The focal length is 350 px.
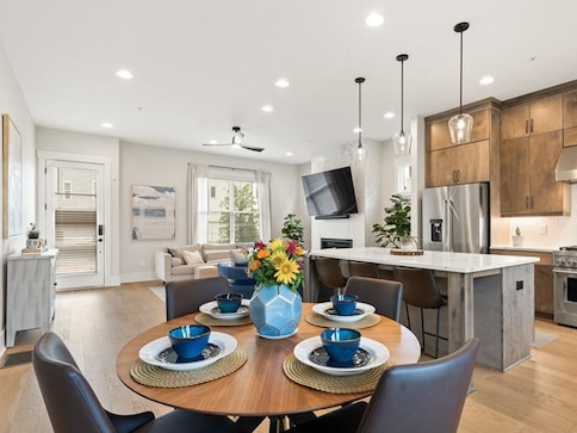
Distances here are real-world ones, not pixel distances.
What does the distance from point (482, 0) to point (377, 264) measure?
2152 millimetres

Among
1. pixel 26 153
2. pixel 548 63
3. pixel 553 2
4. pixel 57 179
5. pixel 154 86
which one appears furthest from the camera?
pixel 57 179

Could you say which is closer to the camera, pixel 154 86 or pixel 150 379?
pixel 150 379

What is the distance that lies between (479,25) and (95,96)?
4376 millimetres

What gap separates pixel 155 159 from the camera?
293 inches

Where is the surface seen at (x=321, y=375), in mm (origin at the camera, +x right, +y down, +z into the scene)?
(97, 461, 1002)

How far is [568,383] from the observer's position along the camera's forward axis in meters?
2.38

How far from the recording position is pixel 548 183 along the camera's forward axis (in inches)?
162

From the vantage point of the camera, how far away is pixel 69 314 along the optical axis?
474cm

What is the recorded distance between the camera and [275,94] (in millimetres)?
4500

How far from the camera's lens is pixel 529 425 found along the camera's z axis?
1909 mm

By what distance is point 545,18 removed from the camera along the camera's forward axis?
107 inches

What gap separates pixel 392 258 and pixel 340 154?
4.61m

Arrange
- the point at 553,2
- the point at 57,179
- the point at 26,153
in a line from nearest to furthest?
the point at 553,2, the point at 26,153, the point at 57,179

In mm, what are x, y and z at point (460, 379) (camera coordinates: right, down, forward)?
(420, 397, 816)

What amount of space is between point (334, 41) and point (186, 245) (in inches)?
222

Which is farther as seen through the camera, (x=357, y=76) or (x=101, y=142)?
(x=101, y=142)

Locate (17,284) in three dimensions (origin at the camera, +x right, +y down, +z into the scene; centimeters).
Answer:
(-263, 67, 359)

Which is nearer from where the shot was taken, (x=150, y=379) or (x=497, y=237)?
(x=150, y=379)

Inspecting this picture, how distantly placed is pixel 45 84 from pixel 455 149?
5216 millimetres

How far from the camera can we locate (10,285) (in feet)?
11.7

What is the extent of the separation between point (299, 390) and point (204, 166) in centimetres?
741

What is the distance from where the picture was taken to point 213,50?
3.41 m
